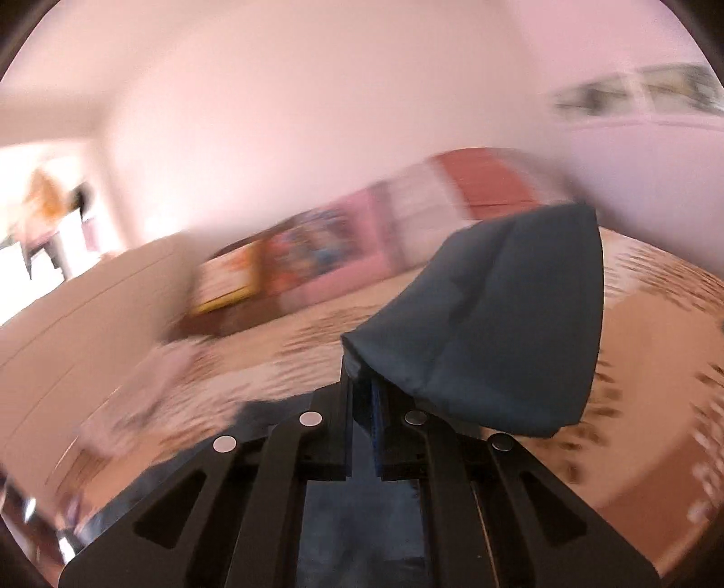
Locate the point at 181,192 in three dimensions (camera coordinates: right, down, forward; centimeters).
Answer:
(-118.7, -68.8, 149.2)

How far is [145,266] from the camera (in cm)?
122.4

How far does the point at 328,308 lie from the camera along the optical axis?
3.323 feet

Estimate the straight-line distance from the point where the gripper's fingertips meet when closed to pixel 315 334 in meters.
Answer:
0.748

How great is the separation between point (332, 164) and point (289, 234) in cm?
47.2

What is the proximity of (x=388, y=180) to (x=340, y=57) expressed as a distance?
2.733 feet

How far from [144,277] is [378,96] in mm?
1638

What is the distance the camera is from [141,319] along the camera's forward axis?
1.100 meters

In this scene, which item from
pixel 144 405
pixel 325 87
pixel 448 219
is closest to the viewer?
pixel 144 405

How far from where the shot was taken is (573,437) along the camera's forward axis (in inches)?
10.23

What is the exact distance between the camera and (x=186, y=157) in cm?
139.7

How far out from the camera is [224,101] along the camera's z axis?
1259 mm

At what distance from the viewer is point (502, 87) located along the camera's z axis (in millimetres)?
1183

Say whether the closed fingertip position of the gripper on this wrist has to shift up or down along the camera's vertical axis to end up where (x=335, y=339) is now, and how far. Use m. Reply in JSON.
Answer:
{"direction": "down", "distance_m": 0.088}

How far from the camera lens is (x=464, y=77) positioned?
1.184 metres

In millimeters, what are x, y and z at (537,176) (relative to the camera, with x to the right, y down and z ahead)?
(873, -588, 1083)

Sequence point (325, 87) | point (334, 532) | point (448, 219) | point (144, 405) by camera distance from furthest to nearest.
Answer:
1. point (325, 87)
2. point (448, 219)
3. point (144, 405)
4. point (334, 532)

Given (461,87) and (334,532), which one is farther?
(461,87)

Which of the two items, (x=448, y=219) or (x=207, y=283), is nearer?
(x=448, y=219)

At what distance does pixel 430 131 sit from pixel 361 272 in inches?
38.00

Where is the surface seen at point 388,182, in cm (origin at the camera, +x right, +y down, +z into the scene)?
(14.6, -59.5, 137.3)

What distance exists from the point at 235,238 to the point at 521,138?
191.1 cm

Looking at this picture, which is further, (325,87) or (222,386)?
(325,87)

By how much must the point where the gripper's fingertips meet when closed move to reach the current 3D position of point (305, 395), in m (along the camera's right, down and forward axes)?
(-0.126, 0.190, 0.470)

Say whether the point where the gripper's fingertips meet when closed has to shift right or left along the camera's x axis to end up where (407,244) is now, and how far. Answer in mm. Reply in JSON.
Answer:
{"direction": "right", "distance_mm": 183}

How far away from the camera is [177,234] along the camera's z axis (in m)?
1.551

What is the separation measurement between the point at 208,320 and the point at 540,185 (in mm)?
1691
